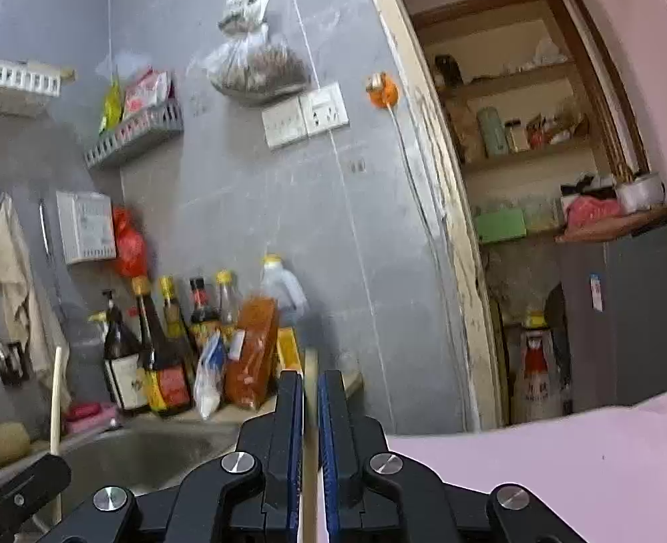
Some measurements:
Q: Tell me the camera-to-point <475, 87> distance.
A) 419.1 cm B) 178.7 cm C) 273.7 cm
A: B
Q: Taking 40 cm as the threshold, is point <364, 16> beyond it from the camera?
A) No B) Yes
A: B
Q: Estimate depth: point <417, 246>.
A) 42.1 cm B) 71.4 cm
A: B
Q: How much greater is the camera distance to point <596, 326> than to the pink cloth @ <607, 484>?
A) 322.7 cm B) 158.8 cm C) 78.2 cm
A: C
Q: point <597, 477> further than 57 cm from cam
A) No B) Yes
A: A
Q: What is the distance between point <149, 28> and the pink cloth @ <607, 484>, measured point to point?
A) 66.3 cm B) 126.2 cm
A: B
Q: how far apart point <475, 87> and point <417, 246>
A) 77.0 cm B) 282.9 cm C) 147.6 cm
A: C
